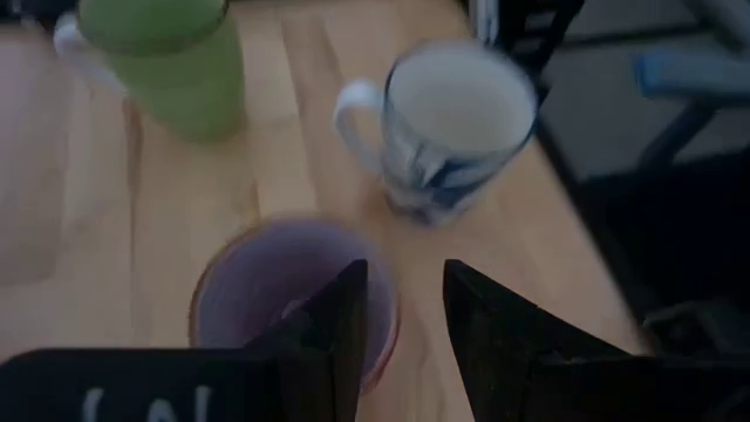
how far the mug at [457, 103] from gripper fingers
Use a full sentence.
The separation between the fingertips and the mug at [457, 103] measures 5.4 inches.
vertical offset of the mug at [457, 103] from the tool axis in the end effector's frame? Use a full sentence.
In the gripper's frame, the vertical correction needed to align with the mug at [457, 103] is 1.6 inches up.
